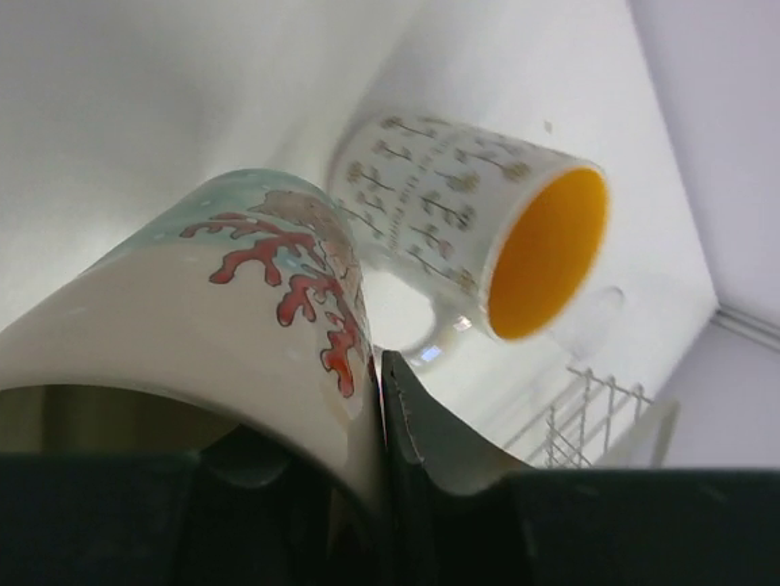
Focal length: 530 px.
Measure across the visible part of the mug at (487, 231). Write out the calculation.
Physical size ≈ 11.7 cm
Opposite edges: (435, 117), (533, 333)
Size in pixels = √((533 - 435)² + (333 - 117)²) = 237 px
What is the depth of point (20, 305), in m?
0.228
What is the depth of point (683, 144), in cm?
52.6
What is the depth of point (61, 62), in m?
0.199
